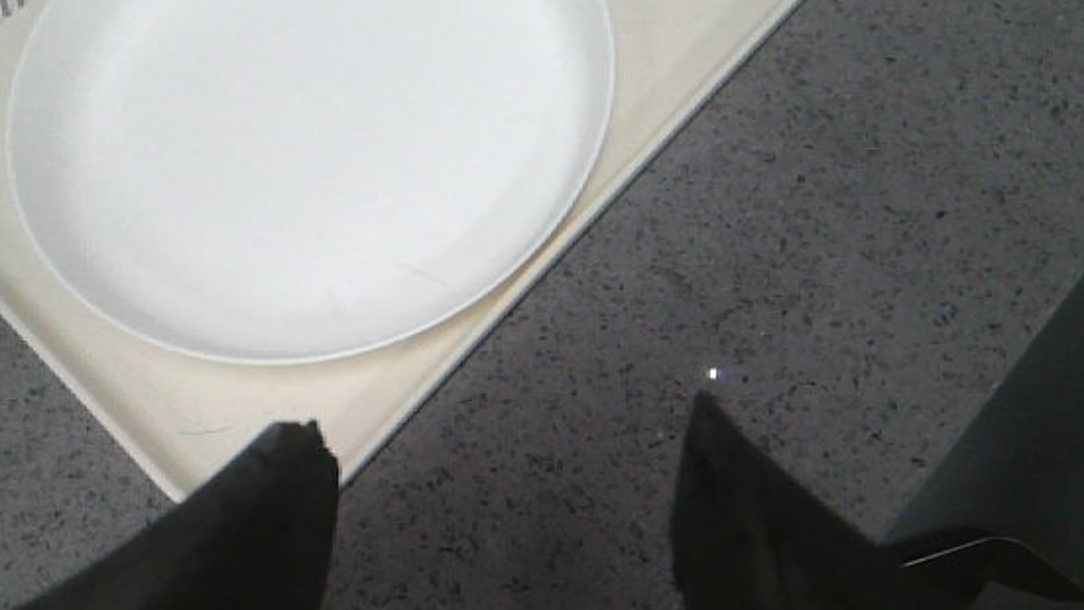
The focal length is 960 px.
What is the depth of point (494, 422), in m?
0.264
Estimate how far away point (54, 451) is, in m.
0.273
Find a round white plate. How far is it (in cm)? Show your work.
Pixel: (309, 105)
Edges: (10, 103), (608, 103)
Span in the image = 608 - 10 = 598 px
True span ~ 18.1 cm
Distance = focal length * true span / span in the image = 960 * 18.1 / 598 = 29.1 cm
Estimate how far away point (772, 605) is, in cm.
9.1
